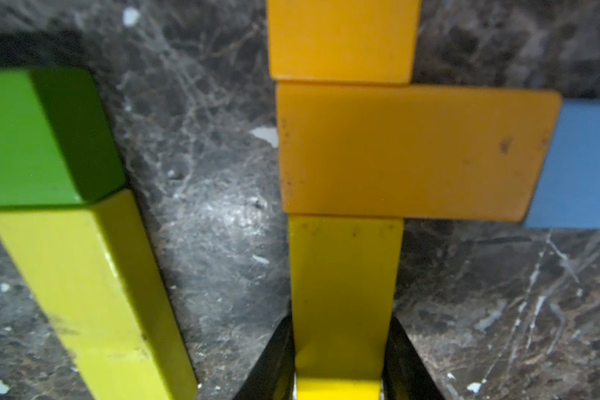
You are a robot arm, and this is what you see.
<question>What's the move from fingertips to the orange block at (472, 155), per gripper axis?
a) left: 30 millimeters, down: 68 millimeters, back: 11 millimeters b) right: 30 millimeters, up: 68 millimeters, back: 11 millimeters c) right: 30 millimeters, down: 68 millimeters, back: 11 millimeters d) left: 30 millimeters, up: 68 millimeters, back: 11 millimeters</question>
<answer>b)</answer>
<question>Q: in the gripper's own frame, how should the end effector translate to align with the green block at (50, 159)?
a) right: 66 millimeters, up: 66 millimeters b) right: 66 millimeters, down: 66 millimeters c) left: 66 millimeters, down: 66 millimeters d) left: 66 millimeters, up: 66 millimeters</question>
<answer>d)</answer>
